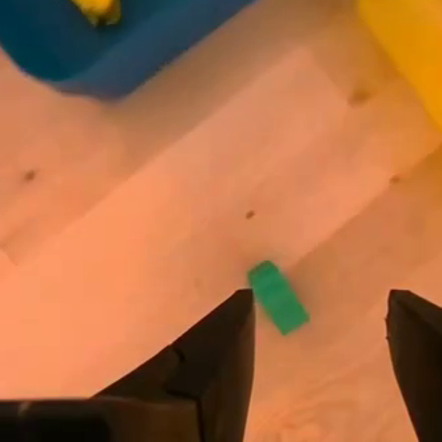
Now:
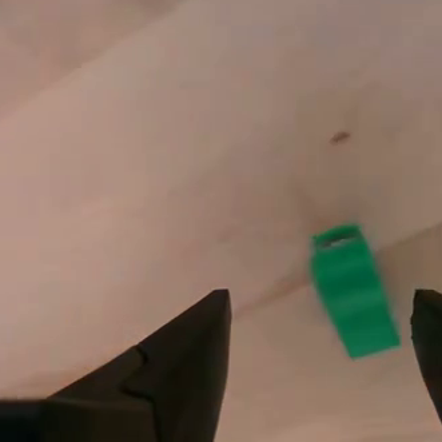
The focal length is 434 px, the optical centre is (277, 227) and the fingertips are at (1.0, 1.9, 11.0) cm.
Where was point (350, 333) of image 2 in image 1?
[279, 318]
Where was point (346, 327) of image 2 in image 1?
[276, 316]
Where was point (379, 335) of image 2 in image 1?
[297, 317]
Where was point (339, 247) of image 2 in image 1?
[261, 272]
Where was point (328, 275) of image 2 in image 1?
[258, 285]
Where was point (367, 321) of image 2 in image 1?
[287, 309]
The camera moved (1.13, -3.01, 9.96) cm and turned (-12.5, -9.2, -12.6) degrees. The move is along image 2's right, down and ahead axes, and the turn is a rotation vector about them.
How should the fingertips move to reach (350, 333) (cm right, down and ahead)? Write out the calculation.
In image 1: (279, 318)
Lens distortion: small
Without the rotation = (279, 318) rotated by (12.5, 9.2, 12.6) degrees = (339, 229)
Parallax in y = 229 − 333 = -104 px
Pixels from centre = 229 − 227 = 2 px
Depth = (focal length × move down − pixels from centre × move ahead) ÷ parallax = (434 × (-3.01) − 2 × 9.96) ÷ (-104) = (-1306.34 − 19.92) ÷ (-104) = -1326.26 ÷ (-104) = 12.8 cm
Right of the camera = (x − centre x) × depth ÷ focal length = (350 − 277) × 12.8 ÷ 434 = 2.2 cm
Down from the camera = (y − centre y) × depth ÷ focal length = (333 − 227) × 12.8 ÷ 434 = 3.1 cm
From the fingertips = (right, down, depth) − fingertips = (2.2, 3.1, 12.8) − (1.0, 1.9, 11.0) = (1.2, 1.2, 1.8) cm
Would closing now pinch that exact spot? maybe
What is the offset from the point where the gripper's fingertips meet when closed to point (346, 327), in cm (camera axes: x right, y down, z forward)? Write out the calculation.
In image 1: (276, 316)
Lens distortion: small
Without the rotation = (276, 316) rotated by (12.5, 9.2, 12.6) degrees = (336, 226)
Parallax in y = 226 − 327 = -101 px
Pixels from centre = 226 − 227 = -1 px
Depth = (focal length × move down − pixels from centre × move ahead) ÷ parallax = (434 × (-3.01) − (-1) × 9.96) ÷ (-101) = (-1306.34 − (-9.96)) ÷ (-101) = -1296.38 ÷ (-101) = 12.8 cm
Right of the camera = (x − centre x) × depth ÷ focal length = (346 − 277) × 12.8 ÷ 434 = 2.0 cm
Down from the camera = (y − centre y) × depth ÷ focal length = (327 − 227) × 12.8 ÷ 434 = 2.9 cm
From the fingertips = (right, down, depth) − fingertips = (2.0, 2.9, 12.8) − (1.0, 1.9, 11.0) = (1.0, 1.0, 1.8) cm
Would closing now pinch that exact spot? maybe
